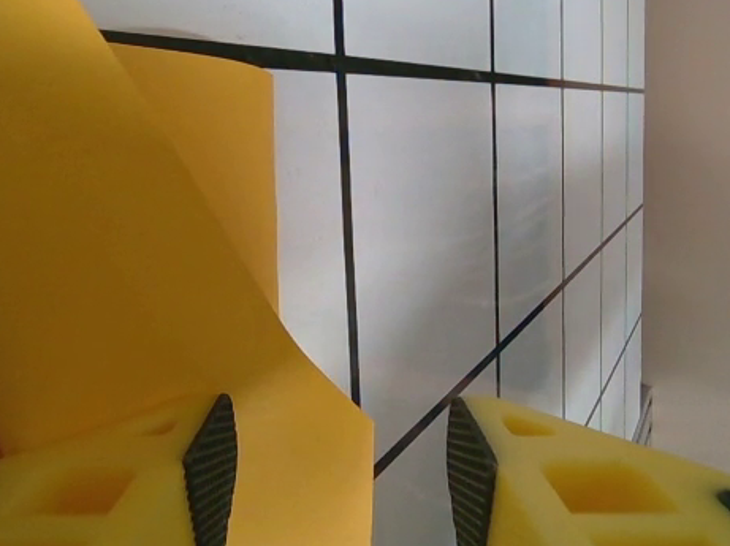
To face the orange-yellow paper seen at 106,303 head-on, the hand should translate 3.2 cm to the left and 2.1 cm up.
